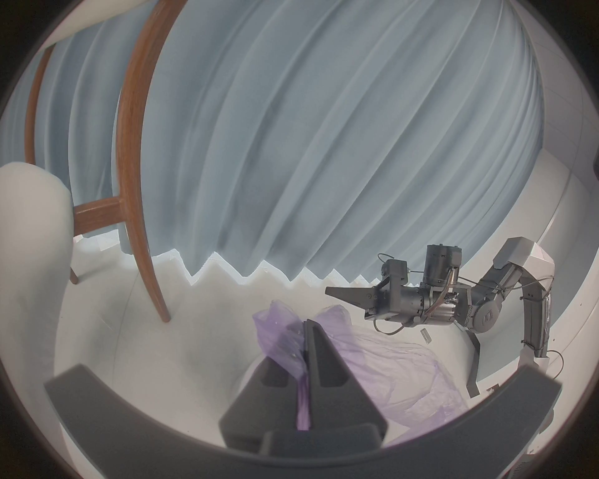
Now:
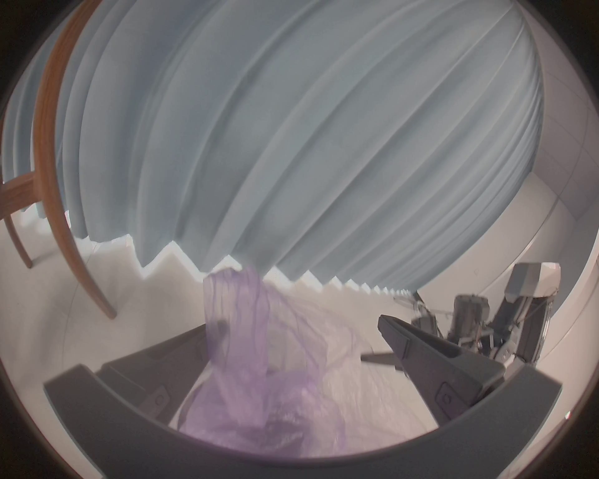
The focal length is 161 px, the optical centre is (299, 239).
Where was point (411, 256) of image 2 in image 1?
hidden
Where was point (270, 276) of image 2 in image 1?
[301, 275]
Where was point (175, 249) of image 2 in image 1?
[218, 258]
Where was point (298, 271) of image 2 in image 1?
[325, 269]
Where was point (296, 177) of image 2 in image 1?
[319, 187]
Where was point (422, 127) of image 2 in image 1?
[423, 128]
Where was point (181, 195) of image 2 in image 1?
[223, 211]
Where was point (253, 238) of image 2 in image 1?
[286, 243]
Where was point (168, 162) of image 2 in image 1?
[216, 186]
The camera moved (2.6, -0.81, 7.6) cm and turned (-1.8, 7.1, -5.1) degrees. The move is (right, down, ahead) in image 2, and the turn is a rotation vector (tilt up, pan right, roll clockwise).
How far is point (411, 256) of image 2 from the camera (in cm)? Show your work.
In image 1: hidden, so can't triangulate
Estimated depth ≈ 100.3 cm
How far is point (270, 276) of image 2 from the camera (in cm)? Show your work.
In image 1: (301, 275)
Lens distortion: small
With the camera's turn undone = (301, 275) rotated by (1.8, -7.1, 5.1) degrees = (278, 269)
Parallax in x = 278 - 270 = 8 px, too small to triangulate
Estimated depth ≈ 67.7 cm
